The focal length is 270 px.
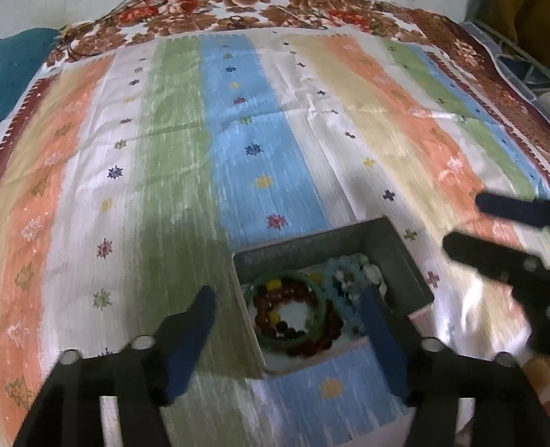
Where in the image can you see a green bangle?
[318, 316]

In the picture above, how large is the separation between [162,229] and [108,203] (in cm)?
8.6

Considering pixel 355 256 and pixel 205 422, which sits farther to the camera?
pixel 355 256

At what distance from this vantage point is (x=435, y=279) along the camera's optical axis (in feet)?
0.817

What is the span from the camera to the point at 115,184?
0.975 feet

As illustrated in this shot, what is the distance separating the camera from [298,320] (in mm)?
232

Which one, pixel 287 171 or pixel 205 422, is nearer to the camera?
pixel 205 422

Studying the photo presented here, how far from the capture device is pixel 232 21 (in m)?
0.610

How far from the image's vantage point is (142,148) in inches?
13.24

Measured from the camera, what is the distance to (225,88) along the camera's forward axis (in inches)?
16.62

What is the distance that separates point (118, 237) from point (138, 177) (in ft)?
0.293

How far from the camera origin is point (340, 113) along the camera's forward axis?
400 mm

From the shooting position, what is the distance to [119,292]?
0.223 m

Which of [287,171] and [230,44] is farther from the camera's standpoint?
[230,44]

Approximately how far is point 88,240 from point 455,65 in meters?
1.138

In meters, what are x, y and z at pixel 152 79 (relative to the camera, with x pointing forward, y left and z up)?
(0.428, 0.235, 0.273)

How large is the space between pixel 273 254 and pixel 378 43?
0.749 metres

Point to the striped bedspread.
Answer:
(177, 162)

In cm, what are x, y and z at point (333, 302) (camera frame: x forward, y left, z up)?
(23.4, -5.3, -7.1)
